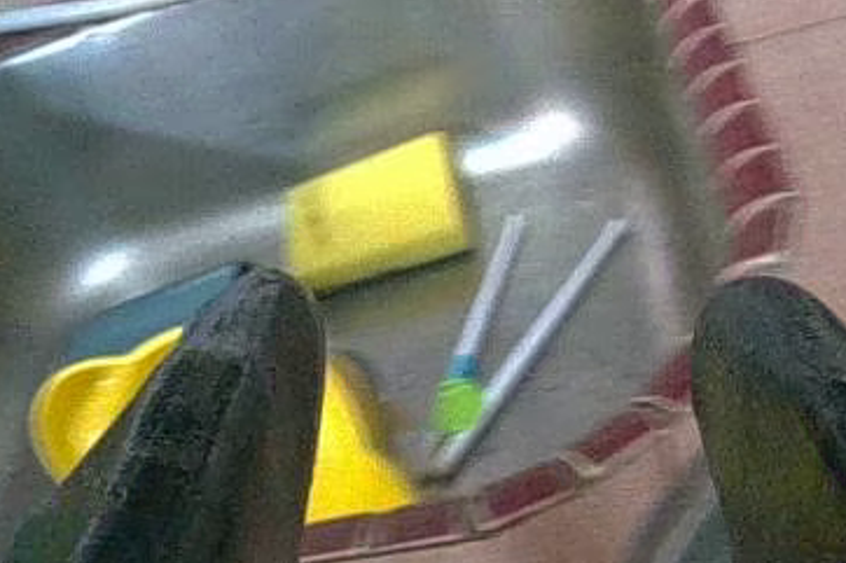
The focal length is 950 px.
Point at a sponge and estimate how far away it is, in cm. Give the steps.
Location: (386, 211)
Opposite edges: (287, 237), (458, 189)
Apparent size = √((458 − 287)² + (237 − 189)²) = 178 px
Actual size ≈ 9.4 cm
Depth = focal length × actual size ÷ apparent size = 950 × 9.4 ÷ 178 = 50.2 cm
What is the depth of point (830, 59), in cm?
23.9
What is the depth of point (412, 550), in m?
0.180
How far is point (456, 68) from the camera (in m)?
0.469
